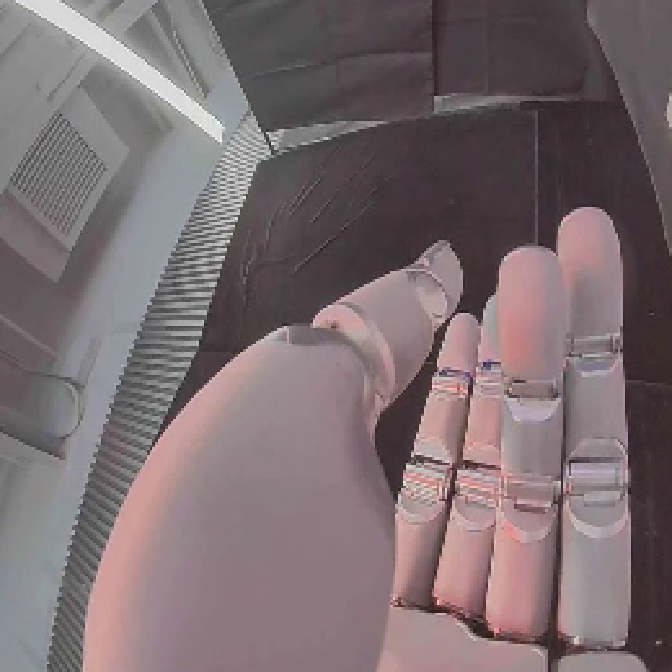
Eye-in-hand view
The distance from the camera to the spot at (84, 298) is 154.4 centimetres.
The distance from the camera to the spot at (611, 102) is 82.3 centimetres.
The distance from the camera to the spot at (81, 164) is 155.6 centimetres.
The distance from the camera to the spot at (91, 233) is 166.7 centimetres.
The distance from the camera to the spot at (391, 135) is 114.8 centimetres.
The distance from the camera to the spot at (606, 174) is 74.0 centimetres.
